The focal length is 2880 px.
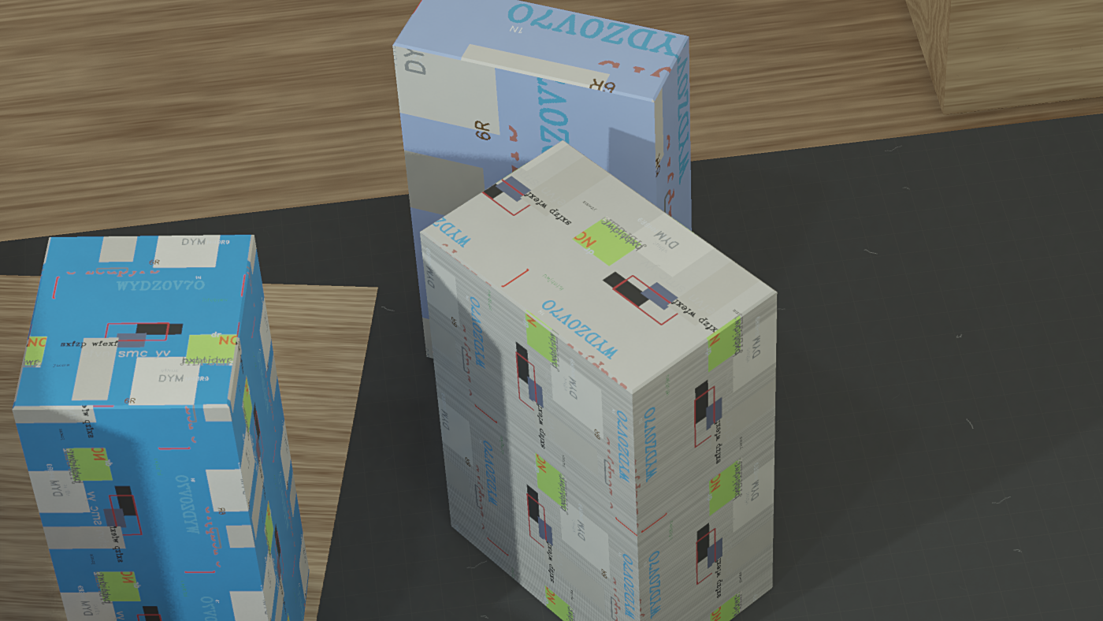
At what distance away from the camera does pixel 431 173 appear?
108.1 cm

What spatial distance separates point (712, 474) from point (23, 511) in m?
0.286

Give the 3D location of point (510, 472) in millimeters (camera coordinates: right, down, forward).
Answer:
(-15, 58, 1029)

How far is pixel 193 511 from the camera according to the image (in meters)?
0.938

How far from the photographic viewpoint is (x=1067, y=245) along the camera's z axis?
118.7cm

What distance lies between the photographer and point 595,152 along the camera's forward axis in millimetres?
1041

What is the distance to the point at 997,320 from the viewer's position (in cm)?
115.9

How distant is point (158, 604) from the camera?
0.974 m

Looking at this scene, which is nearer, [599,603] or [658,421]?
[658,421]

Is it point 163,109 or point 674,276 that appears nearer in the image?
point 674,276

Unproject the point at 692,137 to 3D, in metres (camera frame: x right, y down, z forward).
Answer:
(0.108, -0.133, 2.221)

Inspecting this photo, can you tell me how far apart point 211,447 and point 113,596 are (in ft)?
0.284

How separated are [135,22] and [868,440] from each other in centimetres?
134.6

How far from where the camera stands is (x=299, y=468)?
3.671ft

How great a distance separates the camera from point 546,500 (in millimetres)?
1018

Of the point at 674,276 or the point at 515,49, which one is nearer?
the point at 674,276

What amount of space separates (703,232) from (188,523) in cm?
33.2
